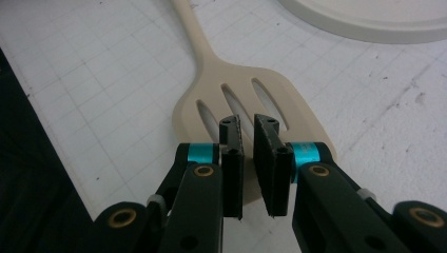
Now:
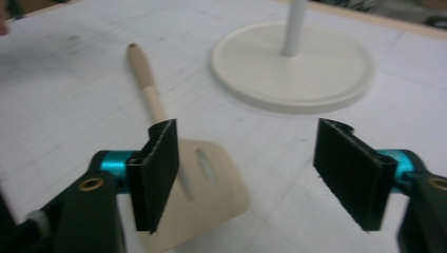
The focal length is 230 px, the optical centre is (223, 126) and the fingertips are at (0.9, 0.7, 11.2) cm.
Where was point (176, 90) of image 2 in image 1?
[219, 2]
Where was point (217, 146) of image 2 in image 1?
[280, 76]
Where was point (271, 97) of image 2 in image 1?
[347, 16]
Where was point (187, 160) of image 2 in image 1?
[242, 93]
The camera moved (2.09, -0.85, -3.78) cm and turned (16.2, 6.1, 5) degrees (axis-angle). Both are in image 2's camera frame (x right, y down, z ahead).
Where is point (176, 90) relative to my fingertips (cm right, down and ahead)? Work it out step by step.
Same point in image 1: (219, 2)
Lens distortion: small
Corrected for the turn = (219, 2) rotated by (-16.2, -6.1, -5) degrees = (189, 78)
Parallax in x = 189 - 176 = 13 px
Pixels from centre = 189 - 223 = -34 px
Depth = (focal length * move right - pixels from centre * move ahead) / parallax = (230 * 2.09 - (-34) * (-3.78)) / 13 = (480.7 - 128.52) / 13 = 352.18 / 13 = 27.1 cm
Right of the camera = (x - centre x) * depth / focal length = (176 - 223) * 27.1 / 230 = -5.5 cm
Down from the camera = (y - centre y) * depth / focal length = (90 - 126) * 27.1 / 230 = -4.2 cm
Offset = (right, down, depth) - fingertips = (-5.5, -4.2, 27.1) - (0.9, 0.7, 11.2) = (-6.4, -4.9, 15.9) cm
If I closed now, would that point be between the fingertips? no
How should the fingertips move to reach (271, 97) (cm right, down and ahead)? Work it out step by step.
Same point in image 1: (347, 16)
Lens distortion: small
Corrected for the turn = (347, 16) rotated by (-16.2, -6.1, -5) degrees = (302, 83)
Parallax in x = 302 - 271 = 31 px
Pixels from centre = 302 - 223 = 79 px
Depth = (focal length * move right - pixels from centre * move ahead) / parallax = (230 * 2.09 - 79 * (-3.78)) / 31 = (480.7 - (-298.62)) / 31 = 779.32 / 31 = 25.1 cm
Right of the camera = (x - centre x) * depth / focal length = (271 - 223) * 25.1 / 230 = 5.2 cm
Down from the camera = (y - centre y) * depth / focal length = (97 - 126) * 25.1 / 230 = -3.2 cm
Offset = (right, down, depth) - fingertips = (5.2, -3.2, 25.1) - (0.9, 0.7, 11.2) = (4.3, -3.9, 13.9) cm
If I closed now, would that point be between the fingertips? no
